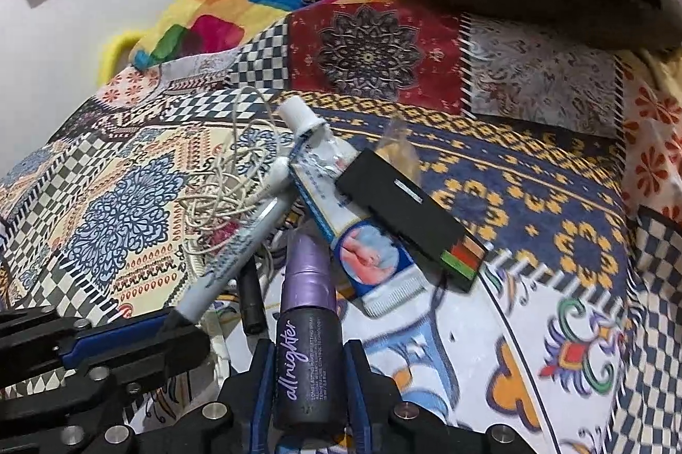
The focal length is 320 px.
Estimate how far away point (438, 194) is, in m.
0.158
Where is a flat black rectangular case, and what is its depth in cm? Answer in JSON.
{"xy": [409, 218], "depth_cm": 12.8}
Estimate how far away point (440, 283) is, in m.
0.133
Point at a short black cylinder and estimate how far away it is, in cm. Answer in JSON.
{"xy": [251, 305], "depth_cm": 13.2}
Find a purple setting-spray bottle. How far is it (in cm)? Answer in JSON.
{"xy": [308, 338], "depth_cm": 10.9}
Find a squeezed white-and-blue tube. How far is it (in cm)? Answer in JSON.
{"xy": [344, 218], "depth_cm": 13.1}
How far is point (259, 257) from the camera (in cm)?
16.1
